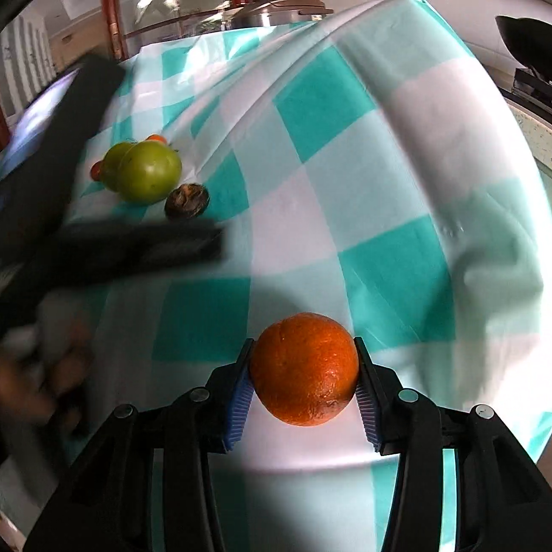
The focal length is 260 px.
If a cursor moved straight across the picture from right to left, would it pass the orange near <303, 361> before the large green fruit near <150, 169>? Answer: Yes.
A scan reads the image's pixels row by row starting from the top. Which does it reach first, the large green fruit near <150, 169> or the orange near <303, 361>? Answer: The large green fruit.
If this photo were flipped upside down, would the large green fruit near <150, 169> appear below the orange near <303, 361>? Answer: Yes.
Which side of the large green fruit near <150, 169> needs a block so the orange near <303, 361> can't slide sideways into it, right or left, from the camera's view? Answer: Right.
